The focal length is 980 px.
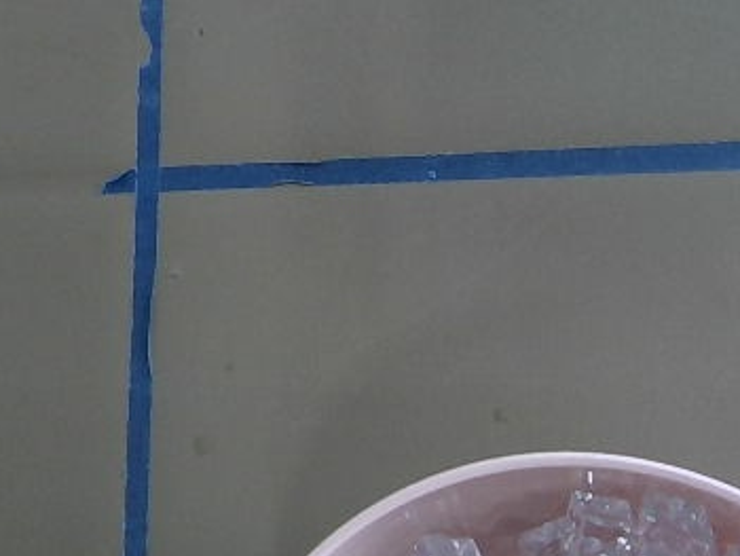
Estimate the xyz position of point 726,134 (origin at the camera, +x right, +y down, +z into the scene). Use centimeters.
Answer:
(12.5, -5.0, 33.3)

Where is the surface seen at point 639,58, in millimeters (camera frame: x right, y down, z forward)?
(96, -79, 342)

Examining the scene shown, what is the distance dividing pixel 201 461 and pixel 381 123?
14.4cm

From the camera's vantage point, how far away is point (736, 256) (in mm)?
330

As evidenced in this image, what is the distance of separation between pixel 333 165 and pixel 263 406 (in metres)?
0.094

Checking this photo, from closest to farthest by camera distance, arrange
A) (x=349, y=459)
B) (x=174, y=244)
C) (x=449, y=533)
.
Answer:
1. (x=449, y=533)
2. (x=349, y=459)
3. (x=174, y=244)

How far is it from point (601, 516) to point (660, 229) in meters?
0.107

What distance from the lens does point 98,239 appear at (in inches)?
15.50

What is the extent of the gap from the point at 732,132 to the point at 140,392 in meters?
0.240

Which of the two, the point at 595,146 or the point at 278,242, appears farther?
the point at 278,242

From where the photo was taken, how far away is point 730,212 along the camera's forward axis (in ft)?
1.087

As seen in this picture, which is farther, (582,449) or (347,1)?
(347,1)

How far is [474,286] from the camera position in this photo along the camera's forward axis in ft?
1.159

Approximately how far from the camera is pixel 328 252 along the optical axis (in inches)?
14.51

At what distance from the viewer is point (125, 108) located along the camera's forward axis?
1.293 ft

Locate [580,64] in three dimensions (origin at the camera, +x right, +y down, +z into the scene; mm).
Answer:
(76, -77, 348)

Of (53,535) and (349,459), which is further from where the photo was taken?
(53,535)

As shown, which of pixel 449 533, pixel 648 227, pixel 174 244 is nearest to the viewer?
pixel 449 533

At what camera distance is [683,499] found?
0.261 metres

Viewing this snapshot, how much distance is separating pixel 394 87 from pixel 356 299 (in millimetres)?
81

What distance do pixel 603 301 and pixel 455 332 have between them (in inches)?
2.14

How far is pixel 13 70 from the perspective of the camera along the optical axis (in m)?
0.409

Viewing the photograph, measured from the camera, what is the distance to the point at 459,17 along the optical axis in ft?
1.182
